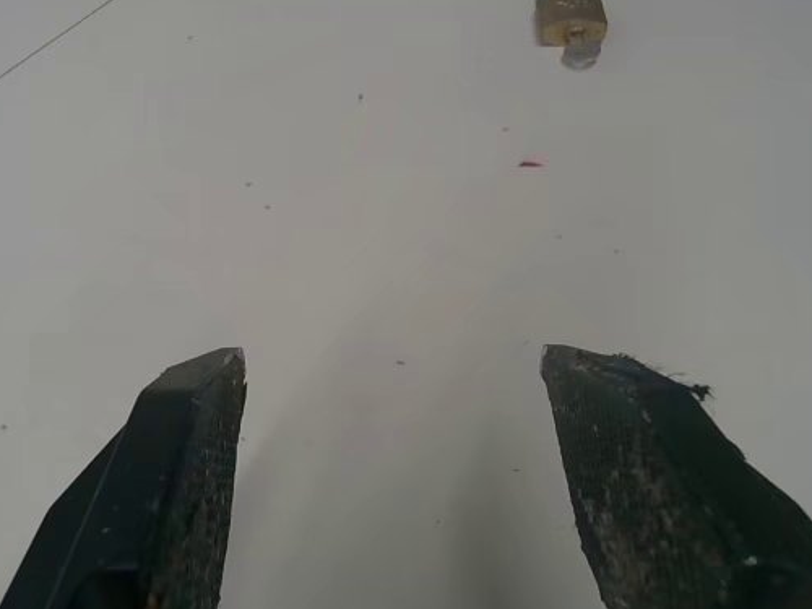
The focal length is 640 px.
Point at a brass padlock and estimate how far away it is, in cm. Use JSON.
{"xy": [570, 10], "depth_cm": 23.6}
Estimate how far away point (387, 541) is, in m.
0.138
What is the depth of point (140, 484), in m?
0.065
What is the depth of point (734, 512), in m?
0.061
